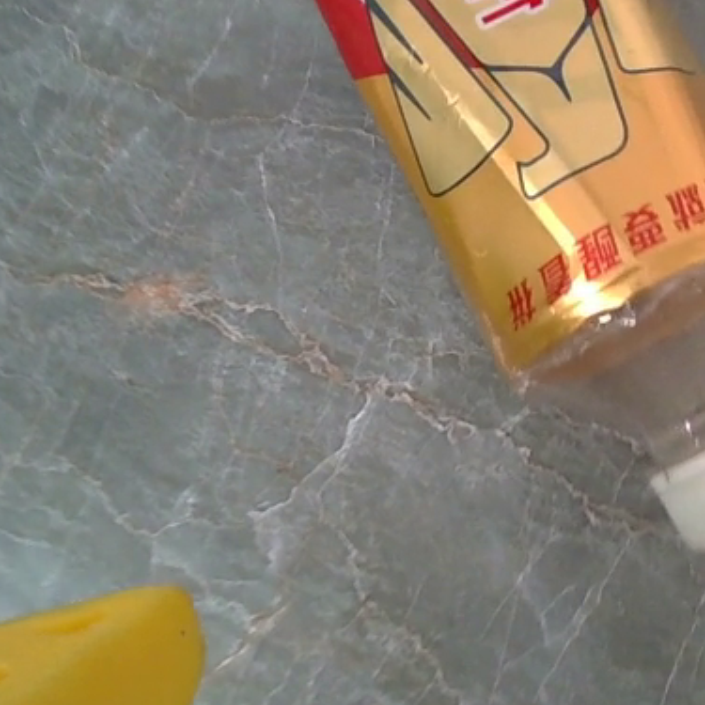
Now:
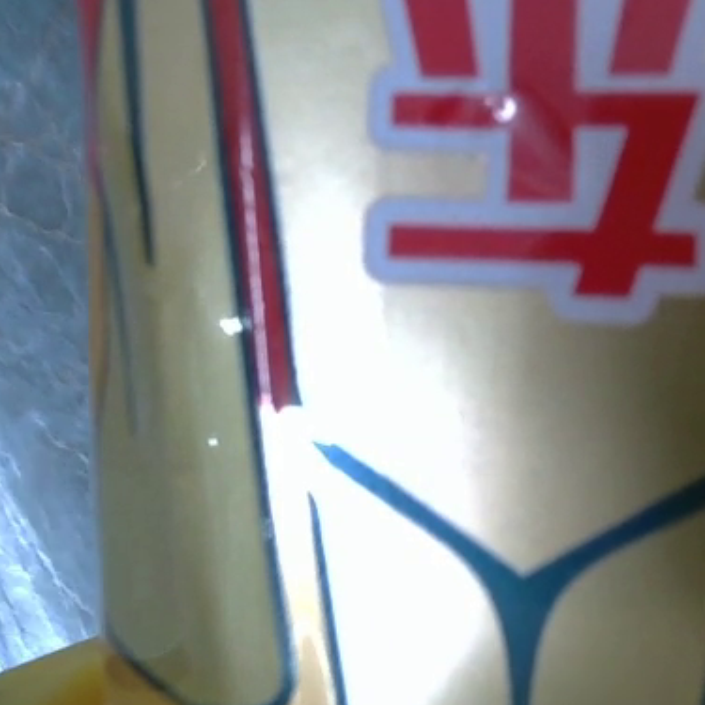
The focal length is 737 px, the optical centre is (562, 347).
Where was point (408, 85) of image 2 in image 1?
out of view
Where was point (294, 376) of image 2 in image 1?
out of view
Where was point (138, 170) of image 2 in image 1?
moved
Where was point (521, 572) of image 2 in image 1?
moved
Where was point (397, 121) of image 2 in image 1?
out of view
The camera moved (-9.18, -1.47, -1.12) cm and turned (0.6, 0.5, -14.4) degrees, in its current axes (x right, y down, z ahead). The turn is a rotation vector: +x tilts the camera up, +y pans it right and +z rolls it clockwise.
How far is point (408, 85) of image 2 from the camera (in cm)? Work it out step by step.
In image 1: out of view, so can't triangulate
Depth ≈ 5.3 cm
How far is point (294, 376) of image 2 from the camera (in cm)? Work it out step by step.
In image 1: out of view, so can't triangulate
Depth ≈ 5.4 cm
